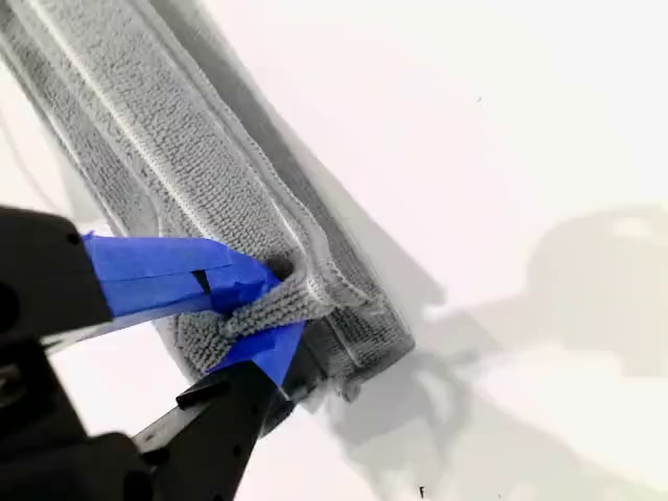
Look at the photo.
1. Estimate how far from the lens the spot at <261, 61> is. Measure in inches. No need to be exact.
7
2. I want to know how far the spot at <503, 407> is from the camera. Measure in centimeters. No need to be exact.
18
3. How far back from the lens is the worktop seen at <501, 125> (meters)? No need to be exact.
0.16
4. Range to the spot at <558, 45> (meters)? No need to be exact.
0.15
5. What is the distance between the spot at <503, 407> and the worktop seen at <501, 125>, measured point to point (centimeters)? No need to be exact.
10
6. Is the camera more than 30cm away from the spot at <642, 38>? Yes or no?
No
